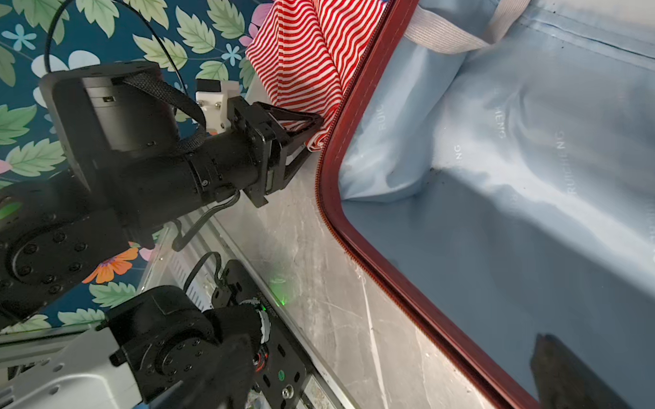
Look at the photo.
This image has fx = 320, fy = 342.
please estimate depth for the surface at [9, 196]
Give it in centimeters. Relative to the camera, the surface at [9, 196] sits at a depth of 26.0 cm.
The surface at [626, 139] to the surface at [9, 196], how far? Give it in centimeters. The vector from the surface at [626, 139] to the surface at [9, 196] has a length of 41.7 cm.
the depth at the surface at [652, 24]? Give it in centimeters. Along the camera's viewing axis, the surface at [652, 24] is 17.8 cm out.
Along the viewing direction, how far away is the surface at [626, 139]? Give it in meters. The surface at [626, 139] is at a depth of 0.185 m.
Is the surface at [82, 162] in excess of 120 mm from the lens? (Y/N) Y.
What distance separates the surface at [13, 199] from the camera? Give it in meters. Measured from the camera, the surface at [13, 199] is 0.258 m away.
